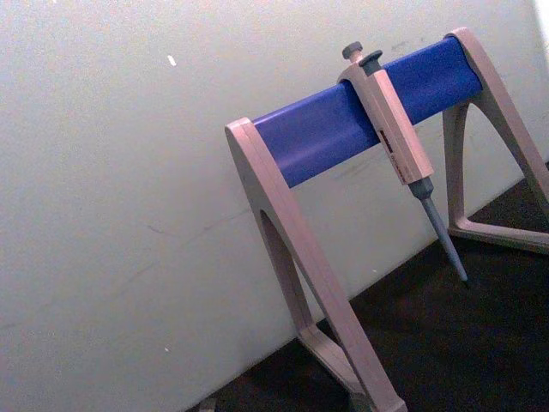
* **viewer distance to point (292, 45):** 41.1 cm
